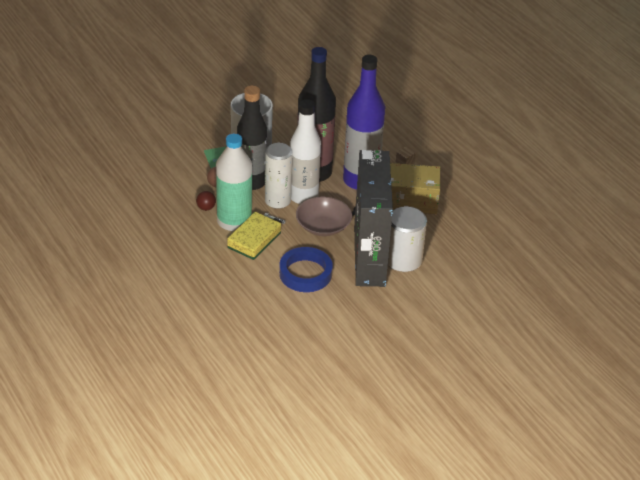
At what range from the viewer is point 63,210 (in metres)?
2.953

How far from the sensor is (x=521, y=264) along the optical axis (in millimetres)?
2883

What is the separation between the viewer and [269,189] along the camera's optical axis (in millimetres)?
2950

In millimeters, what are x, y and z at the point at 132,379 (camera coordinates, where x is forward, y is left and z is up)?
(2623, 333, -248)

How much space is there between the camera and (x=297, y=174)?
294.6 centimetres

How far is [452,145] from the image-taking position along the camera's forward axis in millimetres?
3154

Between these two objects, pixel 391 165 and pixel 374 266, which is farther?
pixel 391 165

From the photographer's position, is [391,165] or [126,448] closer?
[126,448]

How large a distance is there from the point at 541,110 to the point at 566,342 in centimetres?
71.2

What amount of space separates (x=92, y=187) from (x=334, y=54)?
702mm

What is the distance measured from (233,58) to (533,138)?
0.709 metres

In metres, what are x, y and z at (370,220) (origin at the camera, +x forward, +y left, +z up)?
(2.708, -0.093, 0.036)

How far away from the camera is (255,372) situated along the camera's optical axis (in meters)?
2.646

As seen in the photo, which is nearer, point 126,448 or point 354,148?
point 126,448

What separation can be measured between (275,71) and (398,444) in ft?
3.633

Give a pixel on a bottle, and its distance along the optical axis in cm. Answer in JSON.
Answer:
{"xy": [254, 135], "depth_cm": 292.8}

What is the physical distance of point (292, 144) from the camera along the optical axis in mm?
2912

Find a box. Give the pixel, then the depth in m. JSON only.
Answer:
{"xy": [372, 218], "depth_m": 2.705}

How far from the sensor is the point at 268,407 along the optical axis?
2586mm
